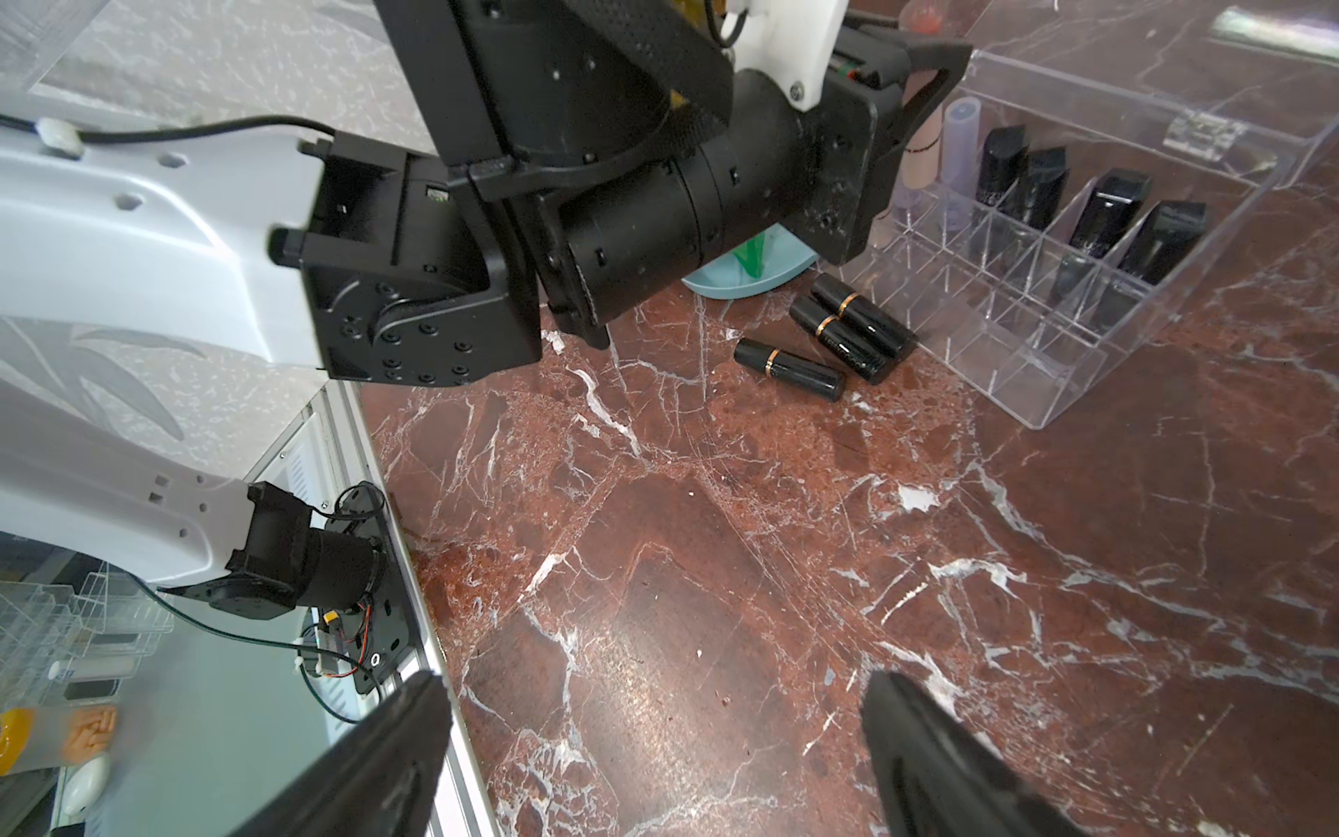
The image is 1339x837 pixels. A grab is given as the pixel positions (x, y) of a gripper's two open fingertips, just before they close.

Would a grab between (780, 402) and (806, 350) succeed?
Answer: Yes

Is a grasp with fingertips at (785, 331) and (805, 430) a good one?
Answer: Yes

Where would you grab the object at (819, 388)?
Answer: [[776, 399], [802, 349]]

